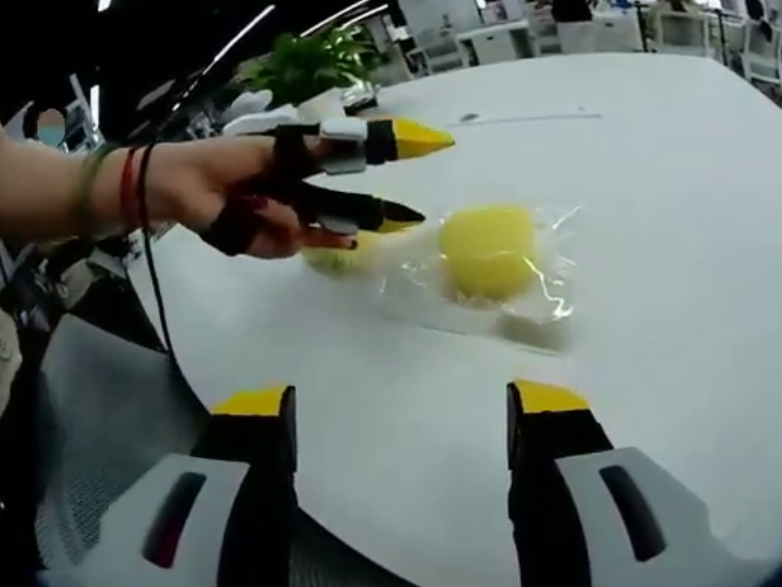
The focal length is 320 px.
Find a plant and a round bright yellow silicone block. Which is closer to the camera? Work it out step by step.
Plant: at (310, 65), depth ≈ 69.4 cm
Round bright yellow silicone block: at (486, 245), depth ≈ 22.0 cm
Comparison: 22.0 < 69.4
Closer: round bright yellow silicone block
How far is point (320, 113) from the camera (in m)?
0.781
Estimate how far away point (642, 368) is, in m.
0.139
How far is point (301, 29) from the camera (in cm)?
464.7
